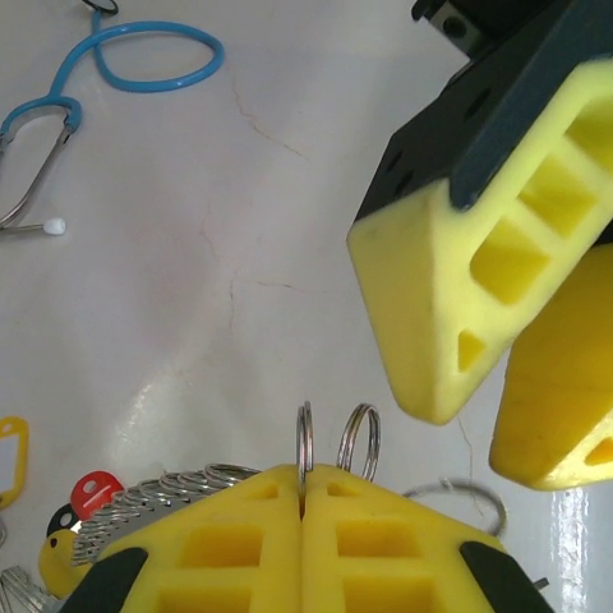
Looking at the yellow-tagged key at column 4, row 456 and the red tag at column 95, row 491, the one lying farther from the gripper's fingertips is the yellow-tagged key.
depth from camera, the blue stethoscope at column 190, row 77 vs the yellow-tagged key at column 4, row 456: farther
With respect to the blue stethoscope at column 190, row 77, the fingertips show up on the right side of the frame.
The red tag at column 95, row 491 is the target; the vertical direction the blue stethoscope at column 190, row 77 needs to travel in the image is down.
